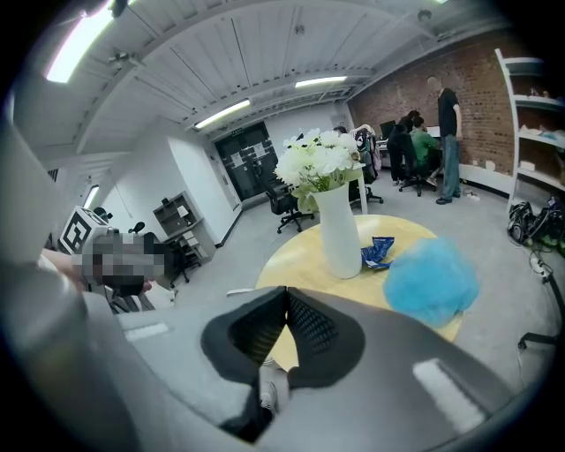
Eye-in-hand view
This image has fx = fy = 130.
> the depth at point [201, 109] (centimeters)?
205.7 cm.
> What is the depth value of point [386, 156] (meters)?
3.097 m.
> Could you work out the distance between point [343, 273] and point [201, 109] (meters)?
3.657 m.
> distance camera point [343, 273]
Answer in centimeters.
30.8 cm.
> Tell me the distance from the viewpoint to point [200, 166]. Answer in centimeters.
272.3 cm.
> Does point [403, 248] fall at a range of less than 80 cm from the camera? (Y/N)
Y.
